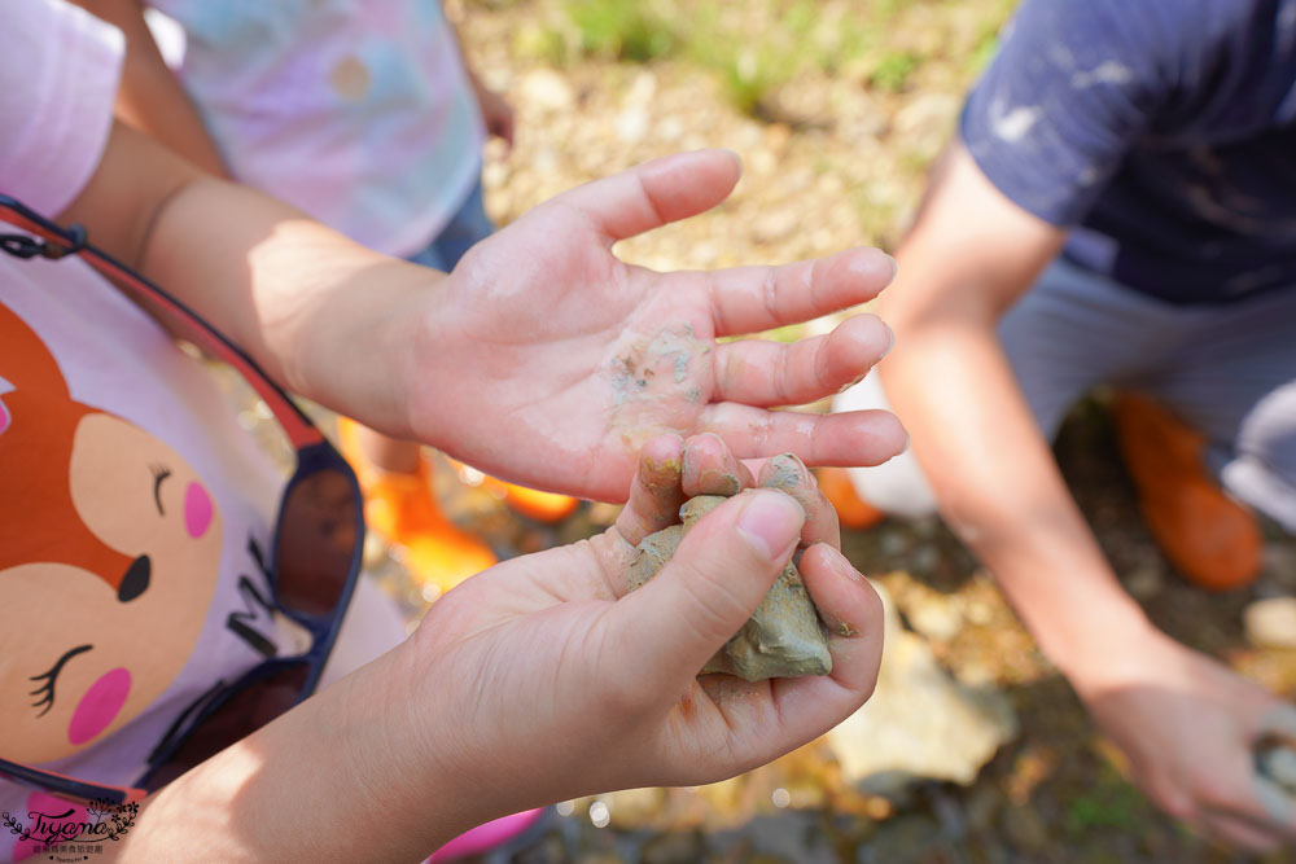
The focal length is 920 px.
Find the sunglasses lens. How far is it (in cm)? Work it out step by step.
Position in the image: (235, 720)
Edges: (147, 785), (309, 666)
Apparent size = sqrt((309 - 147)^2 + (785 - 666)^2) = 201 px
Actual size: about 6.5 cm
Distance = focal length * actual size / apparent size = 920 * 6.5 / 201 = 29.8 cm
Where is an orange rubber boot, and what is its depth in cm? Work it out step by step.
Position in the image: (1186, 498)
Edges: (1121, 394), (1240, 586)
Apparent size = sqrt((1240 - 1121)^2 + (586 - 394)^2) = 226 px
Actual size: about 14.0 cm
Distance = focal length * actual size / apparent size = 920 * 14.0 / 226 = 57.0 cm
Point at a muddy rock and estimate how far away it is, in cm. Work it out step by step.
Position in the image: (771, 622)
Edges: (657, 531), (826, 674)
Apparent size = sqrt((826 - 657)^2 + (674 - 531)^2) = 221 px
Actual size: about 6.2 cm
Distance = focal length * actual size / apparent size = 920 * 6.2 / 221 = 25.8 cm
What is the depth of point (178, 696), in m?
0.28
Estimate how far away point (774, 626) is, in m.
0.25
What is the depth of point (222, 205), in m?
0.34
